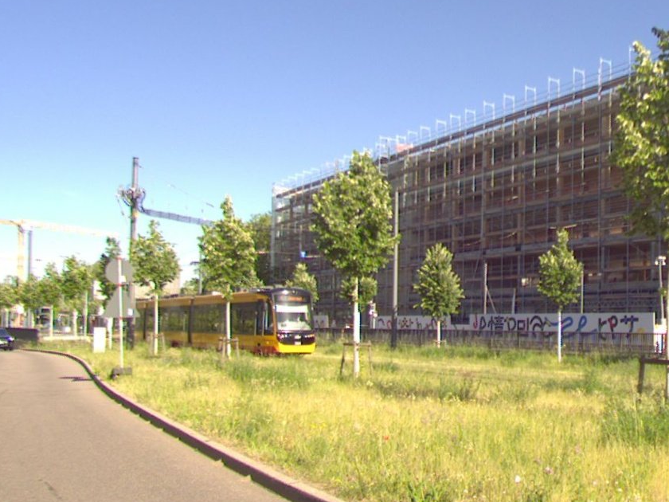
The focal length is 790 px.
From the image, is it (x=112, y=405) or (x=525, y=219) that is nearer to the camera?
(x=112, y=405)

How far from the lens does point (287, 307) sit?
3987 centimetres

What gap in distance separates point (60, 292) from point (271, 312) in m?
30.5

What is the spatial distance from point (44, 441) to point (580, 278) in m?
27.7

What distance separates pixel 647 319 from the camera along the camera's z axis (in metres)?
46.8

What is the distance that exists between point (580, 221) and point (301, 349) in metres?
31.5

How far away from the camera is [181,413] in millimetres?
12645

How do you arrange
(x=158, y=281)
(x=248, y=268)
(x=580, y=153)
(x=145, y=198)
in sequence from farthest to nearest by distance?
(x=580, y=153)
(x=145, y=198)
(x=158, y=281)
(x=248, y=268)

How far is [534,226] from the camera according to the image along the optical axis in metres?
67.3

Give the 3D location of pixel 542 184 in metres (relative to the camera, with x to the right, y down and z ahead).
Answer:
(17.68, -5.59, 66.06)

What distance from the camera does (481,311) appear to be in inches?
2821

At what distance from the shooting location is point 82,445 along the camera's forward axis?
10.8 metres

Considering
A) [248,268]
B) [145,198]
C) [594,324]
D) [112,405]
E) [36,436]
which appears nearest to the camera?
[36,436]

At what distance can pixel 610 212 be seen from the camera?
58973 mm

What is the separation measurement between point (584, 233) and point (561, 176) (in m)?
13.1

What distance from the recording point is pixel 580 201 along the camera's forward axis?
61.4m

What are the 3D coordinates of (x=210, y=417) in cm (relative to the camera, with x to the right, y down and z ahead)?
(-167, 226, 1150)

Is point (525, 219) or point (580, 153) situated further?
point (525, 219)

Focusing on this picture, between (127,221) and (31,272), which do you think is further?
(31,272)

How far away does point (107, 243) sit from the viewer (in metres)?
47.5

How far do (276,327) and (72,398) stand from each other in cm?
2202

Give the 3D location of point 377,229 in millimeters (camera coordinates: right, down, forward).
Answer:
(1110, -521, 19628)

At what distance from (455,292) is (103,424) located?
1273 inches
